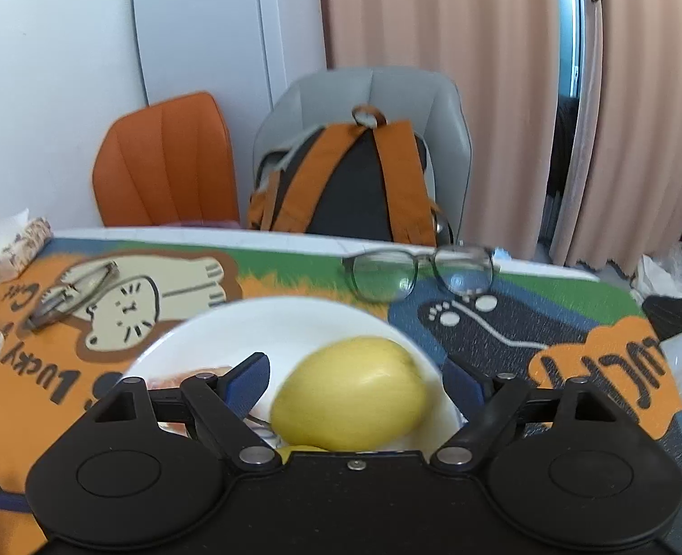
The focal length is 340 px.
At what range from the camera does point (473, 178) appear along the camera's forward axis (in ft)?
4.099

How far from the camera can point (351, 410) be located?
0.107 m

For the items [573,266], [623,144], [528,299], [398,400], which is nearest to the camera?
[398,400]

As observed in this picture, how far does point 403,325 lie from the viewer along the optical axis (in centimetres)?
25.3

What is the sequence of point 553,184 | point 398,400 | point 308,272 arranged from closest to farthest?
1. point 398,400
2. point 308,272
3. point 553,184

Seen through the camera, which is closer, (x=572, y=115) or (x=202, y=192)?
(x=202, y=192)

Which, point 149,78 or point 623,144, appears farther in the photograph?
point 623,144

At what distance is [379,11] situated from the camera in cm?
95.8

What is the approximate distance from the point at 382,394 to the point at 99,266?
42.1cm

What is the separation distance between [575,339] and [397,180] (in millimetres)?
387

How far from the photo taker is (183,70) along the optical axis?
0.818 metres

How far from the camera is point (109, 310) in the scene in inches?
11.60

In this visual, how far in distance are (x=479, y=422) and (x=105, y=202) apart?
1.101 m

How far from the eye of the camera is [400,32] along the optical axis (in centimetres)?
99.7

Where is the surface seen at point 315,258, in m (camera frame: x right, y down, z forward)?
(-0.025, -0.019, 0.334)

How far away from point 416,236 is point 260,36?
71.9cm

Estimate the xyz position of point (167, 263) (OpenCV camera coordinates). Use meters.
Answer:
(-0.204, -0.017, 0.356)

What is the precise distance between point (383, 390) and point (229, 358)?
0.449 feet

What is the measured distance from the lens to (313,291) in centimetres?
29.4

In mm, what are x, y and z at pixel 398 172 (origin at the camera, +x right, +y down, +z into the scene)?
(93, -173, 530)

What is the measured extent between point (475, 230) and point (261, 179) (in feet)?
3.385

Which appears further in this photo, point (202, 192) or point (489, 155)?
point (489, 155)

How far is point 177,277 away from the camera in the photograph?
1.081ft
